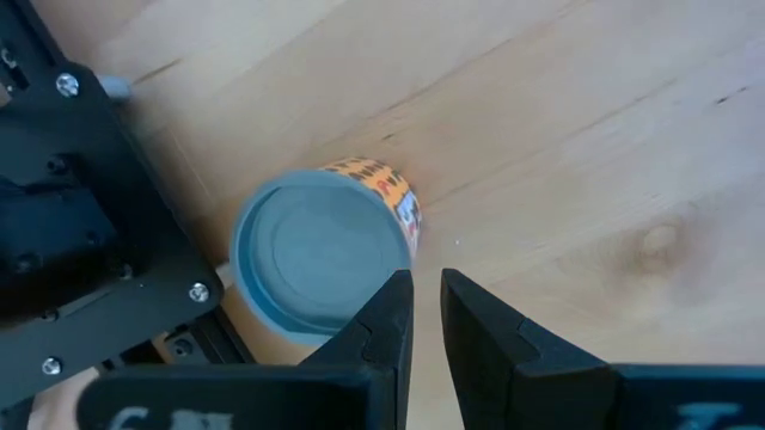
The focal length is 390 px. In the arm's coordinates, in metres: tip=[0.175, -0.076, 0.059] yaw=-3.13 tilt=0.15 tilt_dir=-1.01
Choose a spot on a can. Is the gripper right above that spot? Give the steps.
Can: pixel (325, 238)
Spot straight below the gripper: (421, 230)
Gap right in the picture ≈ -0.034 m
Gap up in the picture ≈ 0.006 m (as if seen from straight overhead; perspective puts the point's pixel below the landing spot)
Picture right, in the arm's axes = (cos(yaw), sin(yaw)) = (cos(-3.13), sin(-3.13)) = (-1.000, -0.012)
Picture up, in the arm's axes = (-sin(yaw), cos(yaw)) = (0.012, -1.000)
Move = gap right * picture right + gap up * picture up = -0.034 * (-1.000, -0.012) + 0.006 * (0.012, -1.000) = (0.034, -0.006) m
Target = tip + move = (0.175, -0.076) + (0.034, -0.006) = (0.209, -0.082) m
Distance to move = sqrt(0.034^2 + (-0.006)^2) = 0.035 m
Lined up (within 0.02 m)? 0.035 >= 0.02, so no
